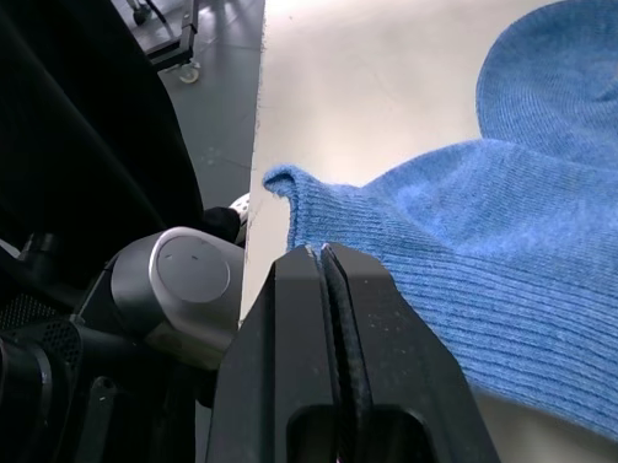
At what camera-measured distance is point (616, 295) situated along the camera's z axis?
0.116 m

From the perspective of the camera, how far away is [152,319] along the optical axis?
337mm

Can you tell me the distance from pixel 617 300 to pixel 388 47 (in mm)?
152

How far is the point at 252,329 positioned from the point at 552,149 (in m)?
0.125

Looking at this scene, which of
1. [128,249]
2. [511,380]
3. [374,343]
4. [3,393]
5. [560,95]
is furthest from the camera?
[128,249]

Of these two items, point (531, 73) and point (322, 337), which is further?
point (531, 73)

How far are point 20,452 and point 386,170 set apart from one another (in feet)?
0.699

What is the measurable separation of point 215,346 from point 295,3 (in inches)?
9.60

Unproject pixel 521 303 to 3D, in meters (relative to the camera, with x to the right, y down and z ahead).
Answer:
(0.050, 0.017, 0.118)

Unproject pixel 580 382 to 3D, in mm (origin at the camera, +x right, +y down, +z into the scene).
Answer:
(59, 33, 109)

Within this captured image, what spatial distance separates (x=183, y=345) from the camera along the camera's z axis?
0.351 metres

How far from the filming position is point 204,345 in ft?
1.167

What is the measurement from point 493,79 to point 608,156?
0.053m

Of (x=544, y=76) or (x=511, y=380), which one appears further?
(x=544, y=76)

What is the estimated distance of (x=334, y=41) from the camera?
0.242m

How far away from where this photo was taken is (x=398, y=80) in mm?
207

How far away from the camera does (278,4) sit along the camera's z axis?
0.288m

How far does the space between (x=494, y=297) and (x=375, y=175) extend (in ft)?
0.237

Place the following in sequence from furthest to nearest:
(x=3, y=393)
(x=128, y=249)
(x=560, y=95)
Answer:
(x=128, y=249), (x=3, y=393), (x=560, y=95)

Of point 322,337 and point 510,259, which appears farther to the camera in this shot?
point 510,259

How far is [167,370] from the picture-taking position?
32.7 cm

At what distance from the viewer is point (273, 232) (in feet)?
0.596

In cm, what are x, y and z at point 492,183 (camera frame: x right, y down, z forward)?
(5.5, -1.5, 14.9)
